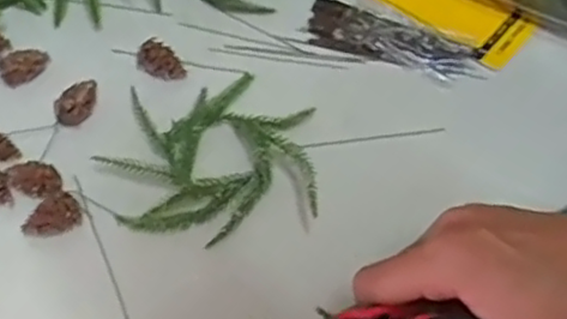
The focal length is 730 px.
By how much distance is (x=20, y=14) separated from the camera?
50.8cm

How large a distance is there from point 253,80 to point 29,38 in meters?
0.164

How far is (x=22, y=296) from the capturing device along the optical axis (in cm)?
40.5

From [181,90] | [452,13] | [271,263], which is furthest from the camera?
[452,13]

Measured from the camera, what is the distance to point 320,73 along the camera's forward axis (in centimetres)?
53.3

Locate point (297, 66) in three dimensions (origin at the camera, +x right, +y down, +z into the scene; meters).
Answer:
(0.008, -0.067, 0.532)

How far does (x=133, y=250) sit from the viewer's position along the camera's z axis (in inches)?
16.98

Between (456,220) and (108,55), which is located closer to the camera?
(456,220)

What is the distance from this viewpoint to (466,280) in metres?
0.337

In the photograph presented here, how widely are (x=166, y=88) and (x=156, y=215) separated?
10.8cm

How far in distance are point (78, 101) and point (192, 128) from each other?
0.076 m

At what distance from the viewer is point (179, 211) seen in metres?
0.438

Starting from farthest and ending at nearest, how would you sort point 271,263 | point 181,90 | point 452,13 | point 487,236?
point 452,13 > point 181,90 > point 271,263 > point 487,236

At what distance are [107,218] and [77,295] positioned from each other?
0.051 metres

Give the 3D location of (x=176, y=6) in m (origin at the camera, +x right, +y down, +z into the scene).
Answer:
(-0.080, -0.114, 0.537)

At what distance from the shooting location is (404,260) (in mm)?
354

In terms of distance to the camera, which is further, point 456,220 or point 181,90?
point 181,90

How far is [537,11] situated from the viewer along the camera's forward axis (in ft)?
1.874

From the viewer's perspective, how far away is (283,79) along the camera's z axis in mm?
523

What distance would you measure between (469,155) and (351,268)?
122mm

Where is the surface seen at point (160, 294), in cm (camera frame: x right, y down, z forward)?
(-7.2, 7.8, 42.0)

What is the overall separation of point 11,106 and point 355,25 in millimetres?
253
